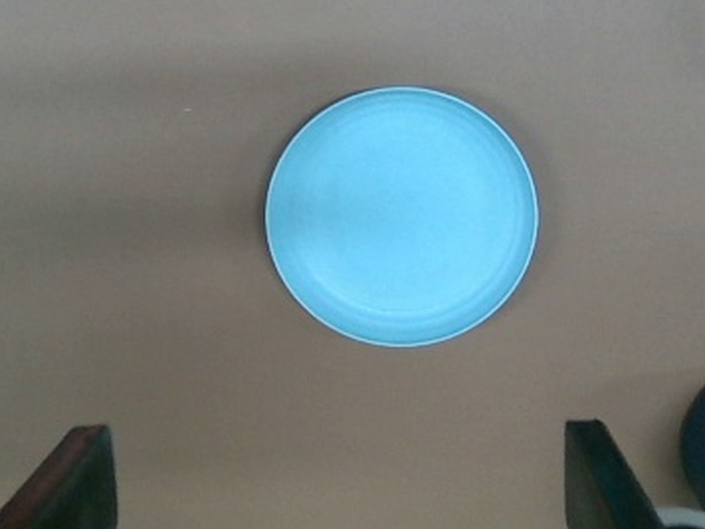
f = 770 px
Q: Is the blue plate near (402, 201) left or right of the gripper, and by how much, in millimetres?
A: right 22
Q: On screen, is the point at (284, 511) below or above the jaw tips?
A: below
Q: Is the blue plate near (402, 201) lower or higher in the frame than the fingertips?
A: higher
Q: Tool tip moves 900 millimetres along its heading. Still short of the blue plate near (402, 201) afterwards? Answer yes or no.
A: no
